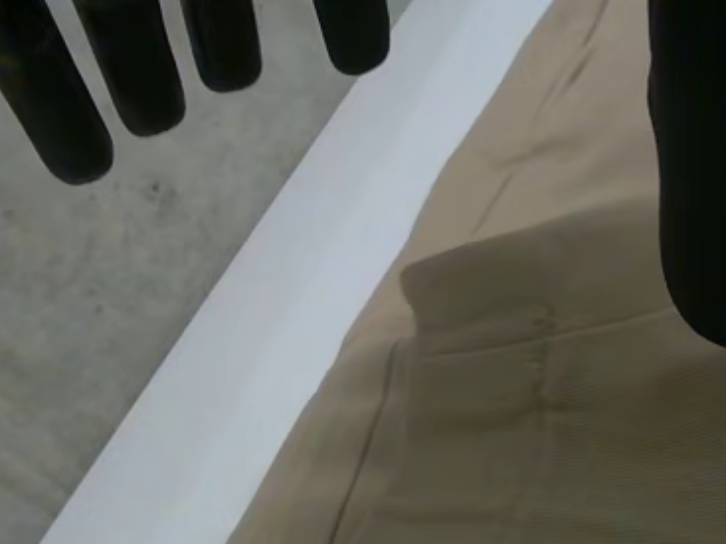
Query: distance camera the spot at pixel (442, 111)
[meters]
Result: I'd estimate 0.441 meters.
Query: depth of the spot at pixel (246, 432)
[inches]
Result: Close to 12.7 inches.
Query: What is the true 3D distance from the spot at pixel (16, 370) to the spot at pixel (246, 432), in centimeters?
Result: Approximately 21.8 centimeters.
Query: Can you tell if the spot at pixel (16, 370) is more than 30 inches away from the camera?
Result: No
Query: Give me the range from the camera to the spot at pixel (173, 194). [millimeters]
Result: It's about 575 millimeters away.
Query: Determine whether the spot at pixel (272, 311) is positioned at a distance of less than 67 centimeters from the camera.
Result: Yes
